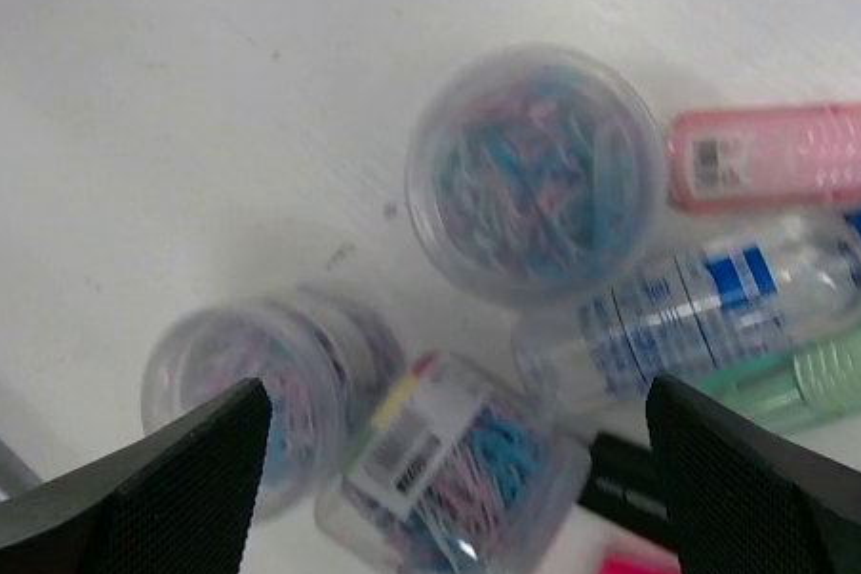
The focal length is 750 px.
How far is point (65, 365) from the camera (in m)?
0.269
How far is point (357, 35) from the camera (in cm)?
22.4
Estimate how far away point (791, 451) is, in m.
0.105
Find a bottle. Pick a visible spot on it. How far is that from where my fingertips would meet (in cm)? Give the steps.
Where the fingertips would meet: at (457, 380), depth ≈ 14.9 cm
Bottle: at (778, 287), depth ≈ 17.9 cm
Ahead = object depth − fingertip depth = 17.9 − 14.9 = 3.0 cm
Right of the fingertips ≈ 7.6 cm
Down from the fingertips ≈ -1.9 cm
Total distance = √(ahead² + right² + down²) = √(3.0² + 7.6² + (-1.9)²) = 8.4 cm
